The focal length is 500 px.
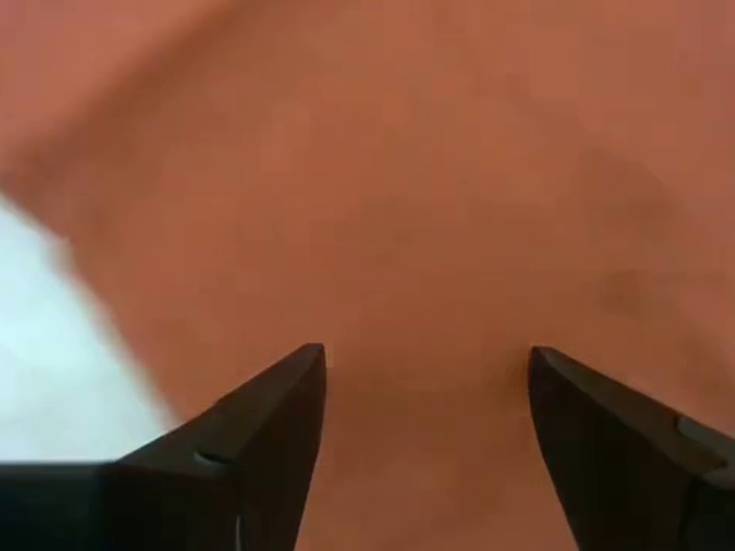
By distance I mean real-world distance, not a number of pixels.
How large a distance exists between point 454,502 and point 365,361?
40 millimetres

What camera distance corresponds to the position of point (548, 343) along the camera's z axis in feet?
0.390

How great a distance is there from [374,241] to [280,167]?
0.031 metres

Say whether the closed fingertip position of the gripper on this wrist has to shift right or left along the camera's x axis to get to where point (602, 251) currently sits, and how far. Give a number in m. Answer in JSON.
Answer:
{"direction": "right", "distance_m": 0.043}

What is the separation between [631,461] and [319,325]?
0.077 metres

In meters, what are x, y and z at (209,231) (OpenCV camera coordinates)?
(-0.041, -0.011, 0.132)

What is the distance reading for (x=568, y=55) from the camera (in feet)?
0.404

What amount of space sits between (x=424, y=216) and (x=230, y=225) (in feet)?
0.166

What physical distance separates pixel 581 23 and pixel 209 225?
0.108m

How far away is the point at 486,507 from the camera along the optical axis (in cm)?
11.8

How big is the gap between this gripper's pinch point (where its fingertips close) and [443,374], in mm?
15

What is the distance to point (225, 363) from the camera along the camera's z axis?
0.128m

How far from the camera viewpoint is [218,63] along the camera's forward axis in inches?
5.31

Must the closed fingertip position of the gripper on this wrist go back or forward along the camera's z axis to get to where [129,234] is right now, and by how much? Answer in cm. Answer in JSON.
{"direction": "forward", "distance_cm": 2.5}

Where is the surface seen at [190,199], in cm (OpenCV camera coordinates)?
(-4.7, -2.0, 13.3)

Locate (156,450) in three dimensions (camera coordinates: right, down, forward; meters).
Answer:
(-0.026, 0.021, 0.061)

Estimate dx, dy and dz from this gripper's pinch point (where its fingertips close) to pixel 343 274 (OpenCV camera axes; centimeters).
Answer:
(-2.0, -1.9, 1.7)

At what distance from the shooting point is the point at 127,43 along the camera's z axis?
0.136m

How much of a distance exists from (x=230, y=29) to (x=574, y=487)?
135mm

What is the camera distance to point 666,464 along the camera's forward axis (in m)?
0.061

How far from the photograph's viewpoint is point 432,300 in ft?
0.404

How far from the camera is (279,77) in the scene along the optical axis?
0.434 ft
